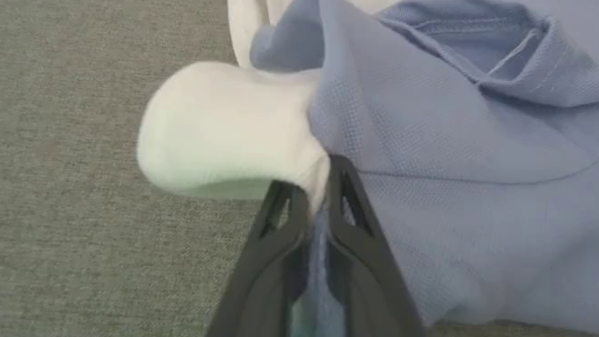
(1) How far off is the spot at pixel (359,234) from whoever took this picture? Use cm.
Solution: 7.8
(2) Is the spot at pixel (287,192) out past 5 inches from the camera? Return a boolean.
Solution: False
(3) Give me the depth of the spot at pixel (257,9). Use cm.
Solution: 18.6
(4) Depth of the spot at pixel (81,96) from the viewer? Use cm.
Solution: 19.1
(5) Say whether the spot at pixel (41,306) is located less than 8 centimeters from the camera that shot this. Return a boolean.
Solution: False
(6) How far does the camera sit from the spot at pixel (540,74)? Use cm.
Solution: 14.2
